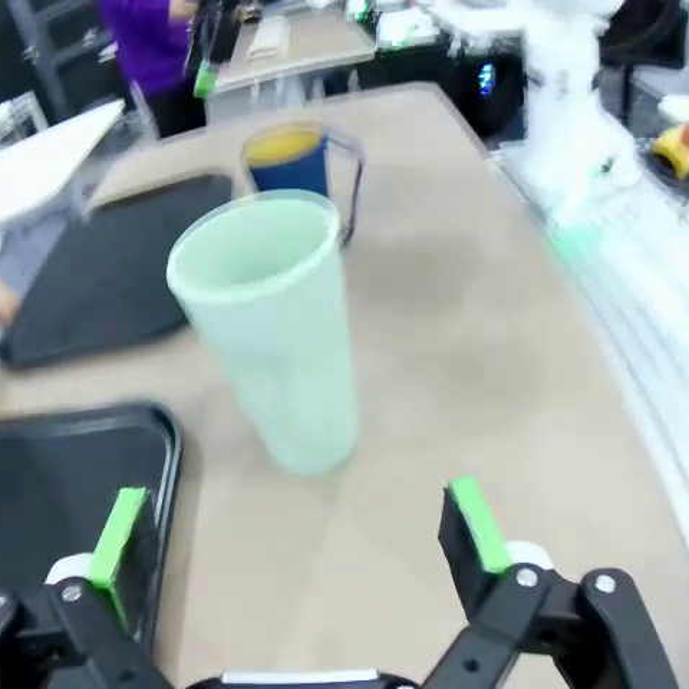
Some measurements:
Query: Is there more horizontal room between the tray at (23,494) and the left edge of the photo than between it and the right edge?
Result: no
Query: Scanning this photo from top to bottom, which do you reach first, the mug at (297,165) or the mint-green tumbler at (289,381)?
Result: the mug
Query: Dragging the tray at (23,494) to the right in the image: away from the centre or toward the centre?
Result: toward the centre
